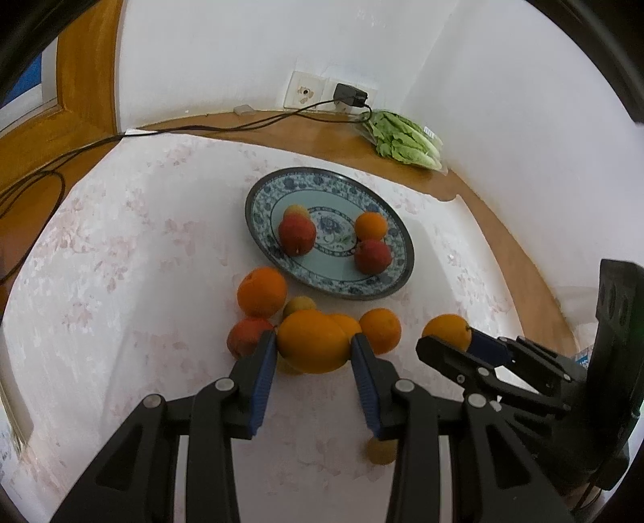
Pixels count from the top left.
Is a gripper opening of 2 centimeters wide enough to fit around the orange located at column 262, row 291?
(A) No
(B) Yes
A
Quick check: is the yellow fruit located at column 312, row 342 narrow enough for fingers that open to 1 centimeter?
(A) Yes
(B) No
B
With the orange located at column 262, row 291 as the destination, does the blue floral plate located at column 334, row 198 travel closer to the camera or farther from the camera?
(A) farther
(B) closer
B
